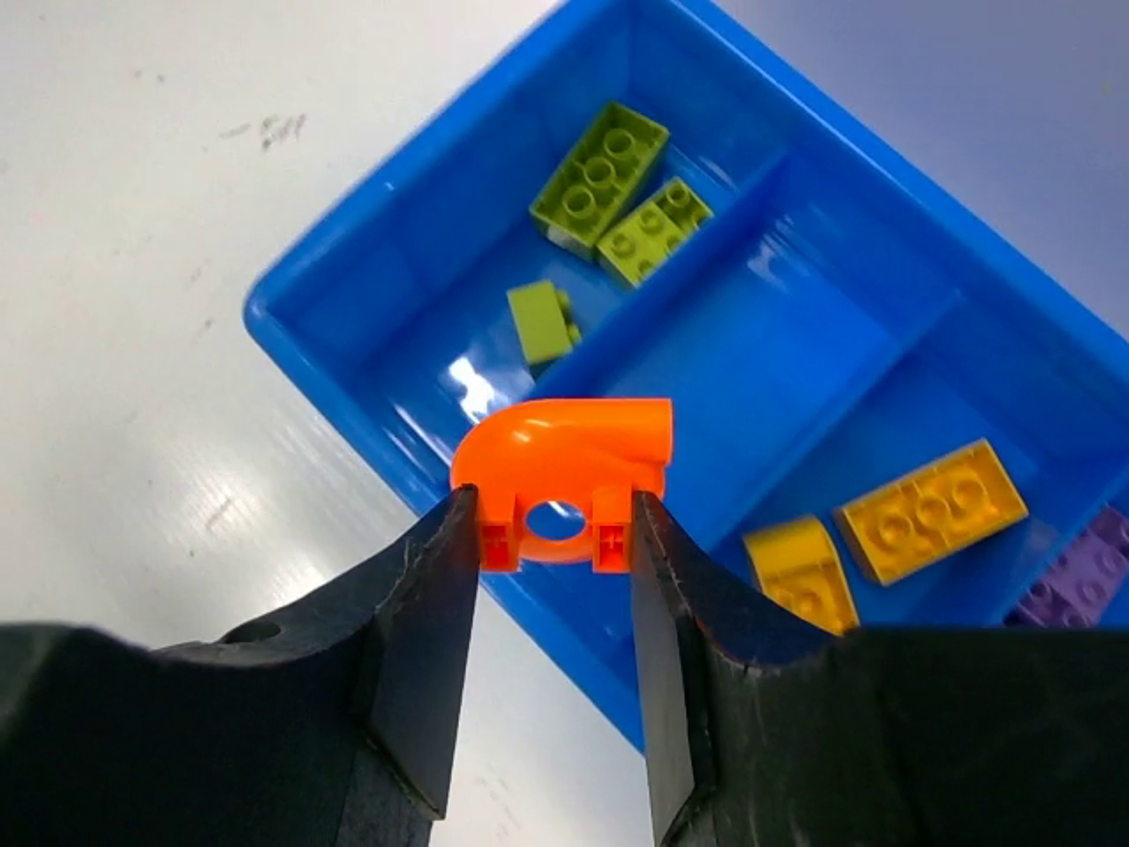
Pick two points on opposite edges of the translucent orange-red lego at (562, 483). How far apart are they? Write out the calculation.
True size: about 3.6 cm
Edge pixels: (562, 399), (562, 562)
Size in the image = 562 - 399 = 163 px
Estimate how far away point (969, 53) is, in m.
0.320
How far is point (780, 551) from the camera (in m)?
0.269
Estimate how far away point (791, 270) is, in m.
0.309
